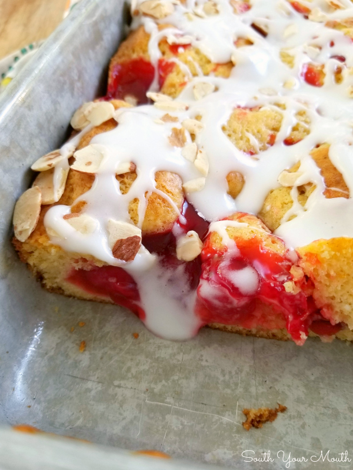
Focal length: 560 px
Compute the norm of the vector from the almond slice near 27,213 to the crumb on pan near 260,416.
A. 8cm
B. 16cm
A
